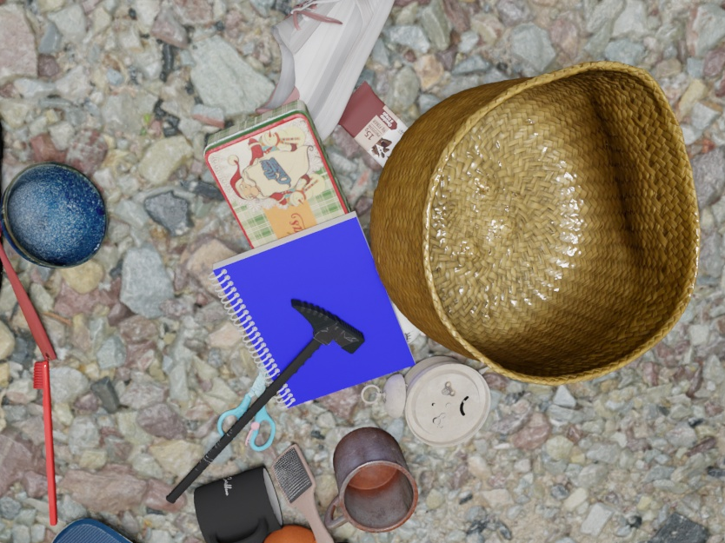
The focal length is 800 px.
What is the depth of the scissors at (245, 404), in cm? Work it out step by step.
Edge pixels: (260, 367), (260, 451)
Real size across the line of sight ~ 10.2 cm
Size in pixels = 451 - 367 = 84 px
Distance = focal length * real size / size in pixels = 800 * 10.2 / 84 = 97.1 cm
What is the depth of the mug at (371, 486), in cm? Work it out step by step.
Edge pixels: (373, 427), (373, 533)
Real size across the line of sight ~ 12.6 cm
Size in pixels = 533 - 427 = 106 px
Distance = focal length * real size / size in pixels = 800 * 12.6 / 106 = 95.1 cm
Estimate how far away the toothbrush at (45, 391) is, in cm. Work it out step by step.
Edge pixels: (40, 361), (50, 525)
Real size across the line of sight ~ 19.7 cm
Size in pixels = sqrt((50 - 40)**2 + (525 - 361)**2) = 164 px
Distance = focal length * real size / size in pixels = 800 * 19.7 / 164 = 96.1 cm
